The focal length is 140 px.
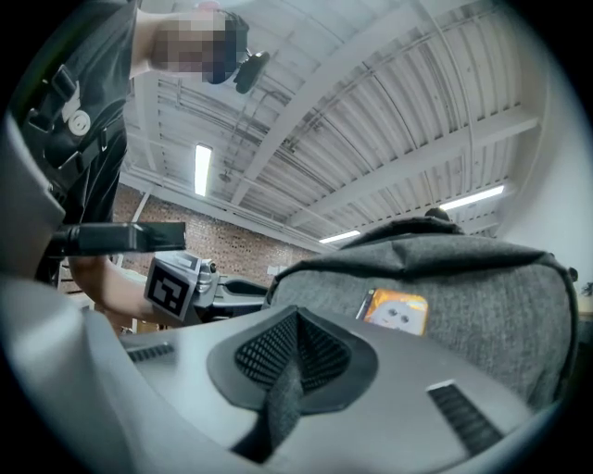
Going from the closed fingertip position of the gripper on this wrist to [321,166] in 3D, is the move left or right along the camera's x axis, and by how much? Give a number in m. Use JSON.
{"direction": "right", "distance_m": 0.431}

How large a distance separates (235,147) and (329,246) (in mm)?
3834

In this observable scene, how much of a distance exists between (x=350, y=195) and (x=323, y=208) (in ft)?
2.152

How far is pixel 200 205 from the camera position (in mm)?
2827

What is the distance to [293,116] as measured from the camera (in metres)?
1.190

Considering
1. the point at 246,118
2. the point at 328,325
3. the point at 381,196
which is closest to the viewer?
the point at 328,325

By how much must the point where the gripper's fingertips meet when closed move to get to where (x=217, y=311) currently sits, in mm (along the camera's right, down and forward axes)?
(-104, 55, 63)

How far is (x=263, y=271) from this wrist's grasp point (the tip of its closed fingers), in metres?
3.690

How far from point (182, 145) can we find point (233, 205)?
1552mm

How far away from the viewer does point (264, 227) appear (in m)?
3.723

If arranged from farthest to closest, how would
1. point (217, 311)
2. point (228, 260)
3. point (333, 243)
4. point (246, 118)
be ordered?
point (333, 243)
point (228, 260)
point (246, 118)
point (217, 311)

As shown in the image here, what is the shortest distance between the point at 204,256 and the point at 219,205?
4.019 feet

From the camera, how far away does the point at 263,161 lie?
1764 mm

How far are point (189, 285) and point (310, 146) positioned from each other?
2169 mm

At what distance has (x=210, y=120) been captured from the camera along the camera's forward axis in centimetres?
143.2

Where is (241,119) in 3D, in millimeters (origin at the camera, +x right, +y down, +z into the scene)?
(-710, -1536, 1463)

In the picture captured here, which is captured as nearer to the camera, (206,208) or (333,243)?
(206,208)

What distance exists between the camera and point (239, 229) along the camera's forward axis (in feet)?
11.241

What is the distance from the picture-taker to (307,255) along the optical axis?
462.5 centimetres

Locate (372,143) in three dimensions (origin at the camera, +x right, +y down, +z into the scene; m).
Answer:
(1.055, -1.276, 1.565)

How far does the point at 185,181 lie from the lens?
2669 millimetres

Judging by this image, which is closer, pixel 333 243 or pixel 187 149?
pixel 187 149

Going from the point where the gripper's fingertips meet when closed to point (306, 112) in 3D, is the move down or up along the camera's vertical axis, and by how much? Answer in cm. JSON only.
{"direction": "up", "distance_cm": 124.2}

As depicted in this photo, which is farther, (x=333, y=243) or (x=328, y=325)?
(x=333, y=243)

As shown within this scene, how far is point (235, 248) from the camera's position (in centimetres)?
327.4

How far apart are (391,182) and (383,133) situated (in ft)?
2.407

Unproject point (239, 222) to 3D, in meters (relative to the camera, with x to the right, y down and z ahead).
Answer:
(-1.392, -0.331, 3.350)
